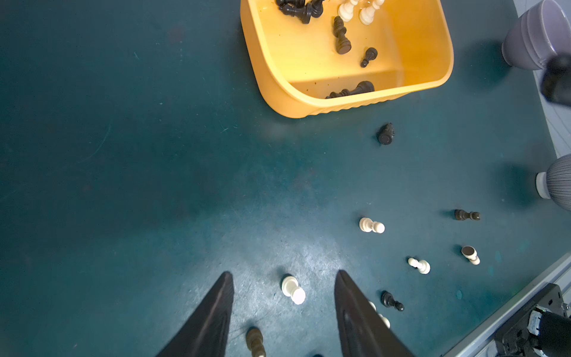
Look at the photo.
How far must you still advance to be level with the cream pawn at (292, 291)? about 5.6cm
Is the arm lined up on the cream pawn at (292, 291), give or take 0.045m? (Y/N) N
